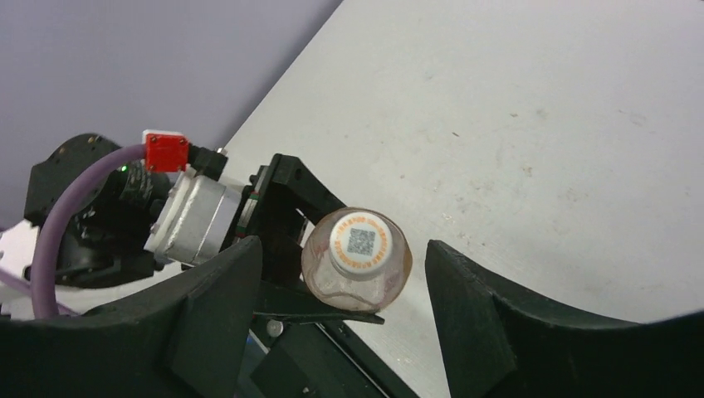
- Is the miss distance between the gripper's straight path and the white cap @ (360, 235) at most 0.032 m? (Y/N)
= Y
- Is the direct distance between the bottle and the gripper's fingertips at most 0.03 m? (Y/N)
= Y
